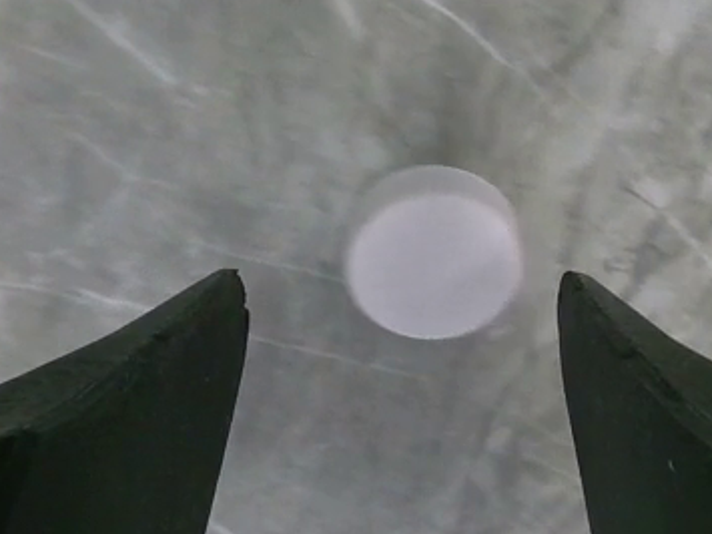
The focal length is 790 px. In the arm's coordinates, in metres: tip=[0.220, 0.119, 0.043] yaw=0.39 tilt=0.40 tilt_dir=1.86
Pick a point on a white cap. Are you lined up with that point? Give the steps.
White cap: pixel (436, 247)
Where the gripper would land: (397, 233)
Error right in the image ≈ 0.008 m
Error up in the image ≈ -0.004 m
Image right, in the arm's axes = (cos(yaw), sin(yaw)) = (cos(0.39), sin(0.39)) = (0.925, 0.380)
Image up, in the arm's axes = (-sin(yaw), cos(yaw)) = (-0.380, 0.925)
Move = error right × image right + error up × image up = 0.008 × (0.925, 0.380) + (-0.004) × (-0.380, 0.925) = (0.009, -0.001) m
New position = tip + move = (0.220, 0.119) + (0.009, -0.001) = (0.229, 0.118) m
Distance to move = √(0.009² + (-0.001)²) = 0.009 m
Lined up (within 0.02 m)? 0.009 < 0.02, so yes
